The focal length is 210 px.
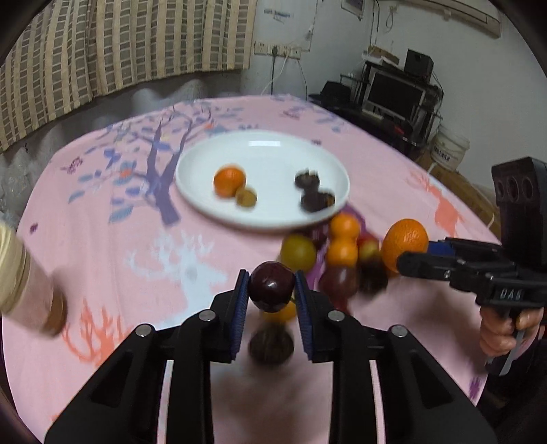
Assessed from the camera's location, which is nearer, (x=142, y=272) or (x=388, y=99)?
(x=142, y=272)

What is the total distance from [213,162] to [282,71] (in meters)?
1.144

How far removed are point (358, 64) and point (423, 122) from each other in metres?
0.709

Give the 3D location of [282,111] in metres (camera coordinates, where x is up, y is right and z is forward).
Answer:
(0.357, 0.038, 0.594)

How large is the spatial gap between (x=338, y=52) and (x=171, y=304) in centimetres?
172.5

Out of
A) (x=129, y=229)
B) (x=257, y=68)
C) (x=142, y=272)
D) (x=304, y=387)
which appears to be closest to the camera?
(x=304, y=387)

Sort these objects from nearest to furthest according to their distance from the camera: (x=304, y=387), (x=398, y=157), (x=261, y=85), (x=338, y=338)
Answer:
(x=338, y=338) < (x=304, y=387) < (x=398, y=157) < (x=261, y=85)

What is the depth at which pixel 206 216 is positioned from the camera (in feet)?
0.829

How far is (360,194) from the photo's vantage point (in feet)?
1.066

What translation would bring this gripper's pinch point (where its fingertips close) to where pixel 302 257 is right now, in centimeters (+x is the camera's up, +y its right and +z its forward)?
(0.4, 3.1, 6.6)

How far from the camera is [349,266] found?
183 millimetres

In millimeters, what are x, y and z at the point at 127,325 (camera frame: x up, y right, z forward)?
(-95, -134, 146)

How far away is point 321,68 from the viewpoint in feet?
3.767

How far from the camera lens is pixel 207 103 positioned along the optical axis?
0.571m

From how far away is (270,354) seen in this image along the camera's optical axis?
13.9 centimetres

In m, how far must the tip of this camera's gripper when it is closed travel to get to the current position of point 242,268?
0.087

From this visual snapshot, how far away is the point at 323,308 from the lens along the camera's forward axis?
0.284ft

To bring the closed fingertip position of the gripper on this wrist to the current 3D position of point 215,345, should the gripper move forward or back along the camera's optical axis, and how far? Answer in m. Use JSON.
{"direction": "back", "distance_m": 0.065}

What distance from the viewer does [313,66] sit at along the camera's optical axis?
1123 millimetres

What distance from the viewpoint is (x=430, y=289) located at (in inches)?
8.10

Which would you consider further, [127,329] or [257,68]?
[257,68]

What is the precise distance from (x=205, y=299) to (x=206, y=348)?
127 millimetres

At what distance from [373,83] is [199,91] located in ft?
4.117

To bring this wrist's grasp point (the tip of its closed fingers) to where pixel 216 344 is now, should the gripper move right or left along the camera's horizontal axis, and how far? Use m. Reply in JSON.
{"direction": "left", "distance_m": 0.020}

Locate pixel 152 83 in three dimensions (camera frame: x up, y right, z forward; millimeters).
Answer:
(688, -572, 731)

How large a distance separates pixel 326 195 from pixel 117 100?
1.065m

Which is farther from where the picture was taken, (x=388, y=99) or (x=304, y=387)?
(x=388, y=99)
